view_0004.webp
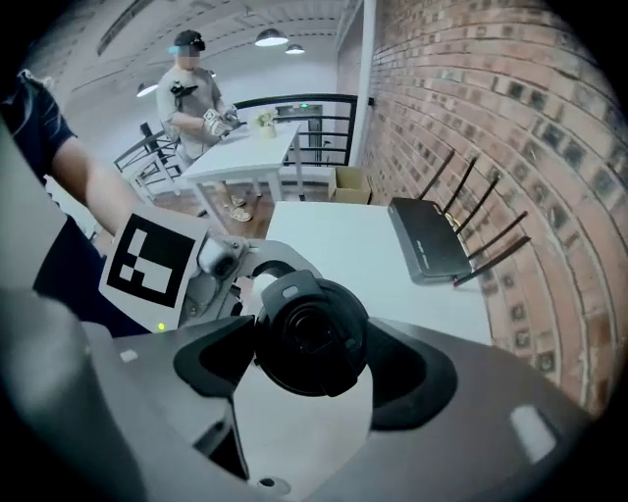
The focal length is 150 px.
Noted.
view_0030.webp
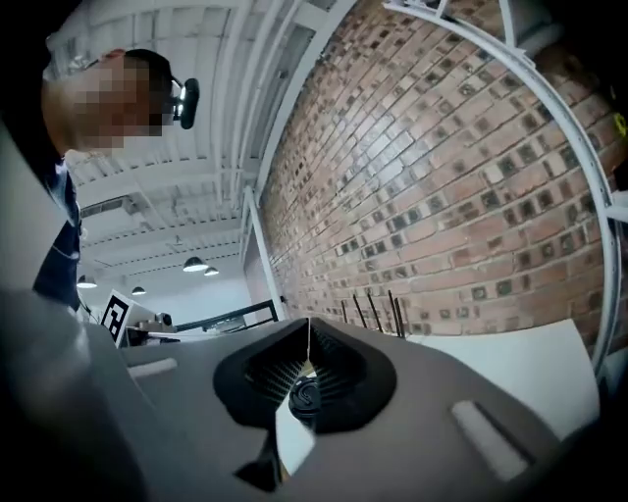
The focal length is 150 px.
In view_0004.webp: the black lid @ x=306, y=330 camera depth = 9.9 centimeters
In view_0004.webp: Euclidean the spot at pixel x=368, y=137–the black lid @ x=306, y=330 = 169.8 centimeters
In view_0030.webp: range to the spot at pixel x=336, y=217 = 77.9 centimeters
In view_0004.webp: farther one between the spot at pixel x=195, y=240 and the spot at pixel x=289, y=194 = The spot at pixel x=289, y=194
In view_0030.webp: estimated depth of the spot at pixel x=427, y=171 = 37.1 centimeters
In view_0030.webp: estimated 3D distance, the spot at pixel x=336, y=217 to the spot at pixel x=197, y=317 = 497.1 centimeters
